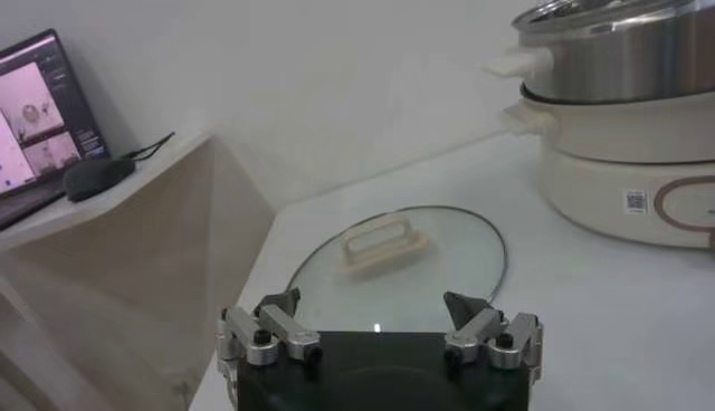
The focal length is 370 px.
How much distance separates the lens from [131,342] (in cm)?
97.0

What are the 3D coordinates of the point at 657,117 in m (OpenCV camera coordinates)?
(0.231, -0.069, 0.281)

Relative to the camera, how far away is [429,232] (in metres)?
0.50

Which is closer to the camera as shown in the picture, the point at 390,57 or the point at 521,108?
the point at 521,108

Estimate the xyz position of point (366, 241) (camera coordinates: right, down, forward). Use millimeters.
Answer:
(9, 42, 444)

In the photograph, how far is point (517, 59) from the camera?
0.34 m

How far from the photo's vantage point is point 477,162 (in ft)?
2.08

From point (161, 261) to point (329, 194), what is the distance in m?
0.44

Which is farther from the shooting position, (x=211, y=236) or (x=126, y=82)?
(x=211, y=236)

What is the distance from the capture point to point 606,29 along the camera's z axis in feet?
0.90

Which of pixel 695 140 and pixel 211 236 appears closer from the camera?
pixel 695 140

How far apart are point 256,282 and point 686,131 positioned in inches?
20.30

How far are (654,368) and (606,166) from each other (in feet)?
0.56

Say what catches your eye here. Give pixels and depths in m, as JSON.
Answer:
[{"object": "cover", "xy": [447, 251], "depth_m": 0.452}, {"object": "steamer", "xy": [626, 113], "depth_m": 0.294}, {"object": "laptop", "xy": [39, 113], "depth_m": 0.667}, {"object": "white bench", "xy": [581, 302], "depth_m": 0.326}, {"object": "dark mouse", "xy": [99, 174], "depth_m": 0.474}]

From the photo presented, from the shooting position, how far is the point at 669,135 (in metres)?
0.28

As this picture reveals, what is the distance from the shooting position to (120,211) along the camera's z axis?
0.80m

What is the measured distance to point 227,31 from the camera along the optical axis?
25.39 inches

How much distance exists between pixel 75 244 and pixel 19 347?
0.34m
